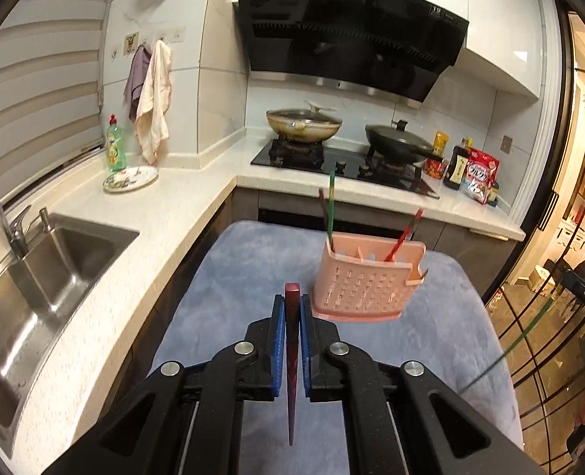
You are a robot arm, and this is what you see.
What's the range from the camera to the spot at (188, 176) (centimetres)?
about 71.9 centimetres
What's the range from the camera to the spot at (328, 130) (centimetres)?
about 87.1 centimetres
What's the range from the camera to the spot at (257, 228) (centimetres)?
about 62.4 centimetres
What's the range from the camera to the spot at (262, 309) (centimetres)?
about 42.0 centimetres
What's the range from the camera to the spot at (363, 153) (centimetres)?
about 120.1 centimetres
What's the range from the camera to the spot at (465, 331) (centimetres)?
about 40.7 centimetres
